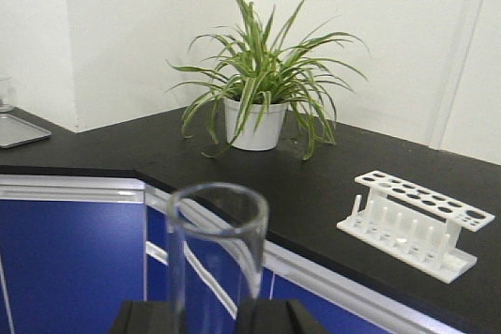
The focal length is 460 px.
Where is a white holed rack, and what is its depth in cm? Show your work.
Position in the image: (398, 222)
Edges: (399, 258), (428, 189)
Apparent size = sqrt((428 - 399)**2 + (258 - 189)**2) = 75 px
Actual size ~ 13.5 cm
Depth = focal length * actual size / apparent size = 460 * 13.5 / 75 = 82.8 cm
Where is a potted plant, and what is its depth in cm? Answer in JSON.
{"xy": [262, 79], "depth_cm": 108.6}
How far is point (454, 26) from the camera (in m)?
1.20
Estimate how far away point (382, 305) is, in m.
0.77
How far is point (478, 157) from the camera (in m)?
1.26
